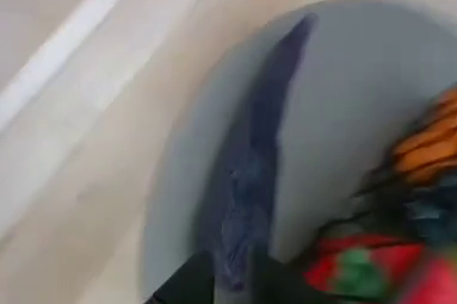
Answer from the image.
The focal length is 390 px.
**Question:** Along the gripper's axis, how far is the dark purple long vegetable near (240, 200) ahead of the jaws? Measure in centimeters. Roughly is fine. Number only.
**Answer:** 11

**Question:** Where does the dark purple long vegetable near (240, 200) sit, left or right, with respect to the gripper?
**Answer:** right

